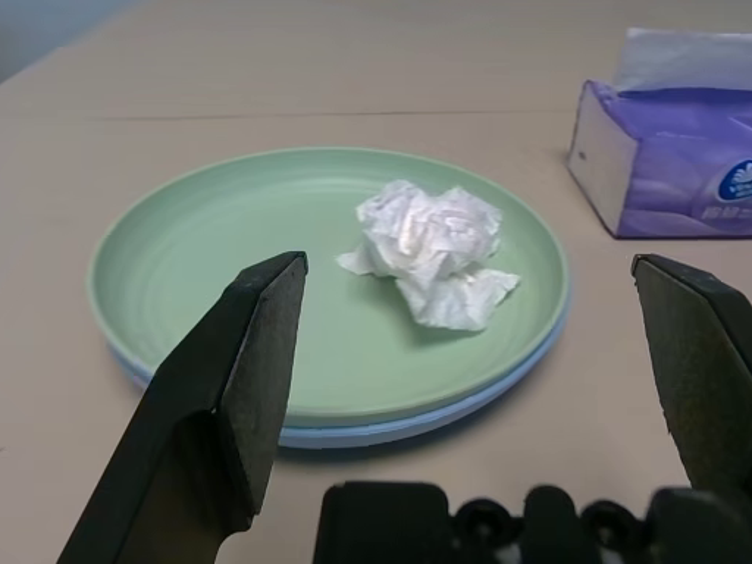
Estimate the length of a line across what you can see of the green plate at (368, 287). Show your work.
Actual span ~ 17.7 cm
Endpoints: (88, 287), (567, 287)
Span in pixels = 567 - 88 = 479 px
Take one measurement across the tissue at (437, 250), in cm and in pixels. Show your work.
Actual span ~ 6.7 cm
Endpoints: (368, 200), (502, 298)
Span in pixels = sqrt((502 - 368)**2 + (298 - 200)**2) = 166 px
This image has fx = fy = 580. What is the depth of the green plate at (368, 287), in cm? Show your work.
Depth = focal length * actual span / span in pixels = 580 * 17.7 / 479 = 21.4 cm
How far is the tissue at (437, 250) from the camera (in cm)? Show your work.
Depth = focal length * actual span / span in pixels = 580 * 6.7 / 166 = 23.4 cm
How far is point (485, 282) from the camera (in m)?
0.237
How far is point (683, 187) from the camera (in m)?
0.283
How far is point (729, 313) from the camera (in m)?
0.091
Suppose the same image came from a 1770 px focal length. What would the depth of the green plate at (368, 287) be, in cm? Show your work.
Depth = focal length * actual span / span in pixels = 1770 * 17.7 / 479 = 65.4 cm
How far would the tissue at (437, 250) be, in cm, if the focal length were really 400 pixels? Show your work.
Depth = focal length * actual span / span in pixels = 400 * 6.7 / 166 = 16.1 cm
